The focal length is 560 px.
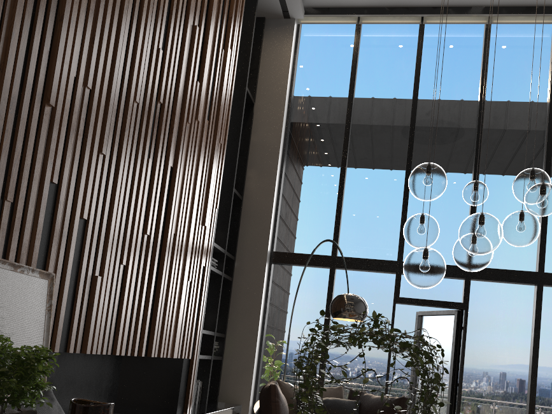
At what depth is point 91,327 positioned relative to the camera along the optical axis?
11.8 ft

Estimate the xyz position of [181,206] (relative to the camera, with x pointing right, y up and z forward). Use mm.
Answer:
(-844, -3, 5047)

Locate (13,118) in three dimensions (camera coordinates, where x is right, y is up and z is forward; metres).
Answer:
(-1.31, 0.43, 2.93)

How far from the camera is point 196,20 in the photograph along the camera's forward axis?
5.29 metres

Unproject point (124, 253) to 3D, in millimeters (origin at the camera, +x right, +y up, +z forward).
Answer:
(-1095, -335, 4052)

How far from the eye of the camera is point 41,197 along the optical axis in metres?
3.12

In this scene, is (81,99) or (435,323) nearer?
(81,99)

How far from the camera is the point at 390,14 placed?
8.01 metres

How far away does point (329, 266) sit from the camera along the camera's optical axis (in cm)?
729

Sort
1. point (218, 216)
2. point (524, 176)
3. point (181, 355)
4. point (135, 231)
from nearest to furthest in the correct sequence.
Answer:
point (524, 176) → point (135, 231) → point (181, 355) → point (218, 216)

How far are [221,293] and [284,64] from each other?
3248 millimetres

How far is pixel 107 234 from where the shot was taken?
383 centimetres

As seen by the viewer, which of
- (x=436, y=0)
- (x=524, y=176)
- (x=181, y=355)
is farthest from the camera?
(x=436, y=0)

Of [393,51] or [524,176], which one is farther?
[393,51]

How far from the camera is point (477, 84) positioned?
7700mm

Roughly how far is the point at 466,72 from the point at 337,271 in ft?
10.3

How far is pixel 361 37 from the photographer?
8.22 meters

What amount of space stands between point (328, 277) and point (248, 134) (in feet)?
7.28

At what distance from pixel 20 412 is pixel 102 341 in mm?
1914

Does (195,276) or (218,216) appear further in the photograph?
(218,216)

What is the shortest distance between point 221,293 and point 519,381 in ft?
12.8

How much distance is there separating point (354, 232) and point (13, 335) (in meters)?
5.24

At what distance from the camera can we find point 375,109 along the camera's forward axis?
7888 mm
